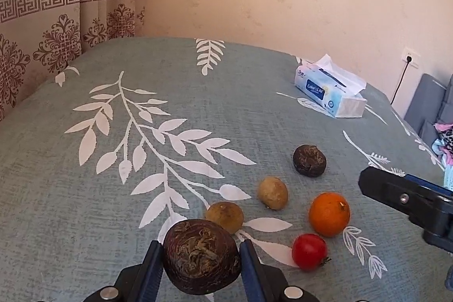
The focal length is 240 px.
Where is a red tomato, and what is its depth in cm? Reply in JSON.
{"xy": [310, 247], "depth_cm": 16.4}
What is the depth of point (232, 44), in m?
0.482
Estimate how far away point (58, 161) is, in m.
0.207
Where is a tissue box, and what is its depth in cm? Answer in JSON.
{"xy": [316, 83], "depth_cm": 37.2}
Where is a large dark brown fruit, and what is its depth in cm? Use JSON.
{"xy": [202, 261], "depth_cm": 10.7}
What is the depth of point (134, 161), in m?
0.231
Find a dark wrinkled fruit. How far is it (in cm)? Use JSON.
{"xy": [310, 161], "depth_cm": 24.1}
